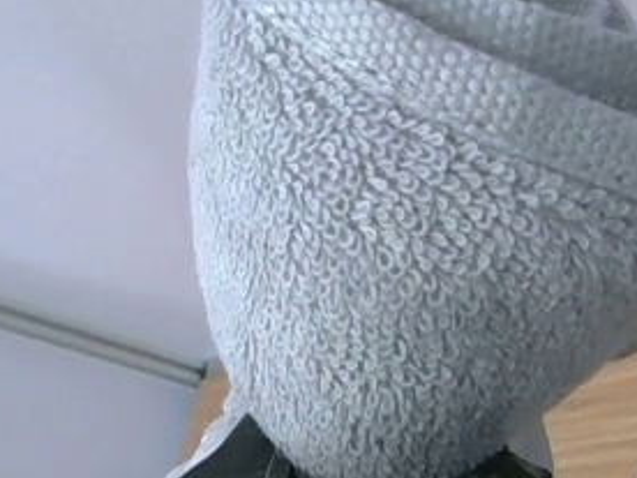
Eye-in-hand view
Prompt: camera to point (x=121, y=474) distance pls
I need it in millimetres. Answer in JSON.
Response: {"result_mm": 1088}

Prompt: Depth estimate for point (x=259, y=269), please. I need it in millimetres. Answer in JSON.
Response: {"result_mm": 99}

Prompt: quick q: point (x=31, y=188) farther from cam than point (x=612, y=58)? Answer in JSON.
Response: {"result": true}

Prompt: Check whether the distance from the camera to point (x=45, y=211) is below 1000 mm. Answer in JSON.
Response: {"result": true}

Prompt: Say which is more distant from the camera: point (x=1, y=389) or point (x=248, y=462). Answer in JSON.
Response: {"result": "point (x=1, y=389)"}

Prompt: I need the actual distance from point (x=1, y=389) to point (x=248, y=462), not the on-screen one. I need it in millimetres. Answer in JSON.
Response: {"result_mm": 1024}

Prompt: Judging from the image, how far is point (x=45, y=211) from point (x=31, y=188) (millimetres)? Answer in JSON.
Response: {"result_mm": 37}

